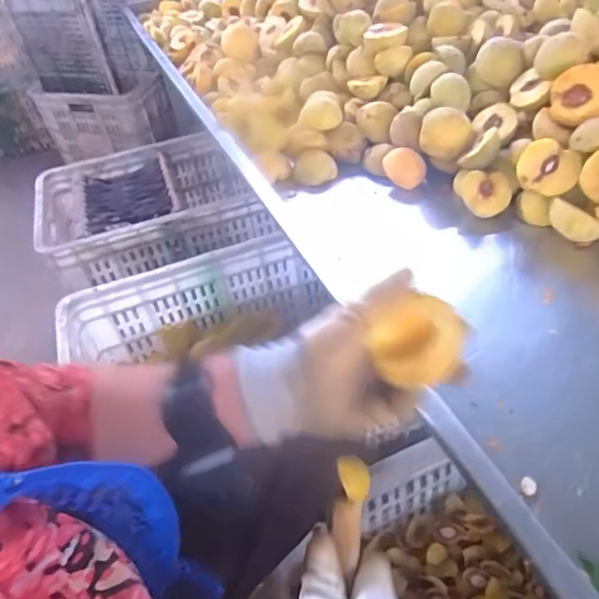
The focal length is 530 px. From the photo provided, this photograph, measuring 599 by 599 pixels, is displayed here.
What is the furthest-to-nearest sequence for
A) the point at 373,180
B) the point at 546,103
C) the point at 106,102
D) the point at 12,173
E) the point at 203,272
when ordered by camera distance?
the point at 12,173
the point at 106,102
the point at 203,272
the point at 373,180
the point at 546,103

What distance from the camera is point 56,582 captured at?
0.227m

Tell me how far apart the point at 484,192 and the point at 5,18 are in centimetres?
150.0

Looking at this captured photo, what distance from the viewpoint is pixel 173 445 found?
0.362m

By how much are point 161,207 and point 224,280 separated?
0.227 metres

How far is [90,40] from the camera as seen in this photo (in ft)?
4.759

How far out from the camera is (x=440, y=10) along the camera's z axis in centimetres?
91.2

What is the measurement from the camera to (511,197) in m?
0.698

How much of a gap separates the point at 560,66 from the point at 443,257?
0.320 meters

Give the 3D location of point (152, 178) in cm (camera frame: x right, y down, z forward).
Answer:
(-30.6, -25.3, 115.5)

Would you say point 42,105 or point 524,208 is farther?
point 42,105

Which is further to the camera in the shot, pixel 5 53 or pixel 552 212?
pixel 5 53

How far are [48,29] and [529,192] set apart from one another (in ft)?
4.404

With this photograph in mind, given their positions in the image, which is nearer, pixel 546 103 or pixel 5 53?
pixel 546 103

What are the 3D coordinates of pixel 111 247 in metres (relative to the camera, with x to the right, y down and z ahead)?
(-0.348, -0.095, 1.024)

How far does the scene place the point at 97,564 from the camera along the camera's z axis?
0.254 m

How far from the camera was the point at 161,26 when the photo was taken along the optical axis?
1.269m

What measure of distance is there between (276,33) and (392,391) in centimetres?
97.0

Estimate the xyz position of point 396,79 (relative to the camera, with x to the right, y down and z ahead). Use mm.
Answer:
(159, -354, 872)

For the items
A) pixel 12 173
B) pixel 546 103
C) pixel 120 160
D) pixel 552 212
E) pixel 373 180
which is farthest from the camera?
pixel 12 173

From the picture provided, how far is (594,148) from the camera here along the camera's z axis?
2.052 ft

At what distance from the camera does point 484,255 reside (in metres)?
0.639

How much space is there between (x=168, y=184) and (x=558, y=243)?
0.768 metres
